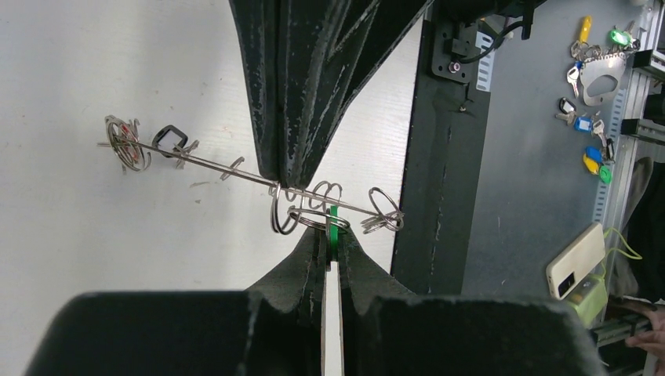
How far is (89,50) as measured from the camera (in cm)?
26.6

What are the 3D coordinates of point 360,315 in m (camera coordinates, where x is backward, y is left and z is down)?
(-0.041, -0.003, 0.015)

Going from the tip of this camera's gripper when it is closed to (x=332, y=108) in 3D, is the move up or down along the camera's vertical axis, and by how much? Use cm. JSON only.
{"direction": "up", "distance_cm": 4.2}

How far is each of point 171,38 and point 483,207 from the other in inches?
17.39

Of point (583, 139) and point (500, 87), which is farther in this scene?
point (583, 139)

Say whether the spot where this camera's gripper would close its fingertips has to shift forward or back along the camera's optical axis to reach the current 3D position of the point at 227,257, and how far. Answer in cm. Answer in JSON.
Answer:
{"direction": "forward", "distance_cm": 18.8}

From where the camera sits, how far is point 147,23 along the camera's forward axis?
0.28 meters

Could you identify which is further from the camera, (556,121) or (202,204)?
(556,121)

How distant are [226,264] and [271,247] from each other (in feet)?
0.16

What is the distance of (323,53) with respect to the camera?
71 mm

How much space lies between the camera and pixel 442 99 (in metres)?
0.43

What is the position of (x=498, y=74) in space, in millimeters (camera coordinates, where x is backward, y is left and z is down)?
(-477, -228, -164)

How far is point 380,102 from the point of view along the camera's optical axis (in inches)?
15.48

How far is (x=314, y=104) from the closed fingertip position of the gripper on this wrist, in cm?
7.7

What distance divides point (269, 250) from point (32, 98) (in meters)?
0.23

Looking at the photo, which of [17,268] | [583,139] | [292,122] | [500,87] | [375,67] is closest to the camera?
[292,122]

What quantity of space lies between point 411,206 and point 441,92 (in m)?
0.15

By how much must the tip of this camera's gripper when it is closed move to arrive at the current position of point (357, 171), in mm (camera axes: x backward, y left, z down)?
(-242, -25, -40)

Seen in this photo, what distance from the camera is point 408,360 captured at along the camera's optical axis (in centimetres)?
3.0

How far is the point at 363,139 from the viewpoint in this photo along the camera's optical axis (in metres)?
0.39

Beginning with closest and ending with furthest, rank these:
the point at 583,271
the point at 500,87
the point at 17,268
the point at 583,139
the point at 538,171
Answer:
the point at 17,268 → the point at 500,87 → the point at 538,171 → the point at 583,139 → the point at 583,271

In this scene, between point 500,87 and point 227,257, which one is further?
point 500,87

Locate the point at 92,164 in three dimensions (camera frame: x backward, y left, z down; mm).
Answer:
(-277, 201, -22)

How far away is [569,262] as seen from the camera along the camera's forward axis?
2.011 feet

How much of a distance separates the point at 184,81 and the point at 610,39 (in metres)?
0.70

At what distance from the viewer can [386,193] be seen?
414 mm

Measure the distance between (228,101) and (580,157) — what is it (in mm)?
606
